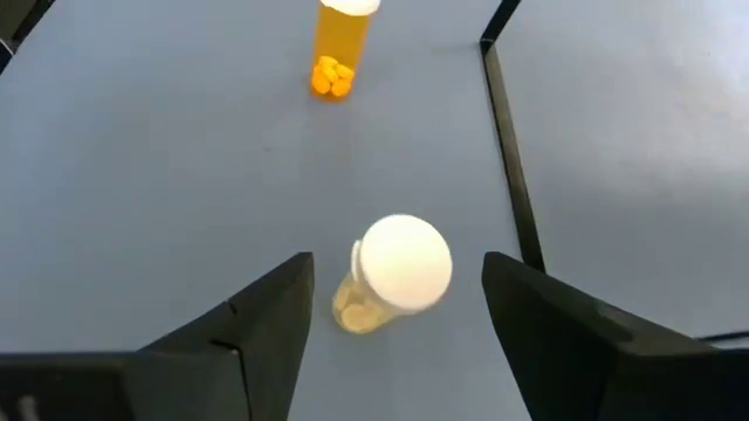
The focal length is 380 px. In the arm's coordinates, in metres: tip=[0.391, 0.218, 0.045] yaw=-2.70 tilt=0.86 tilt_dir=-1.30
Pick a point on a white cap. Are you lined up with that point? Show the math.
White cap: pixel (392, 275)
Going straight down, the gripper lands at: (410, 272)
Gap right in the image ≈ -0.008 m
Gap up in the image ≈ -0.004 m
Image right, in the arm's axes = (cos(yaw), sin(yaw)) = (cos(-2.70), sin(-2.70)) = (-0.904, -0.427)
Image up, in the arm's axes = (-sin(yaw), cos(yaw)) = (0.427, -0.904)
Move = gap right · image right + gap up · image up = -0.008 · (-0.904, -0.427) + (-0.004) · (0.427, -0.904) = (0.006, 0.007) m
Goal = tip + move = (0.391, 0.218) + (0.006, 0.007) = (0.397, 0.225) m
Distance to move = √(0.006² + 0.007²) = 0.009 m
Lined up (within 0.02 m)? 0.009 < 0.02, so yes
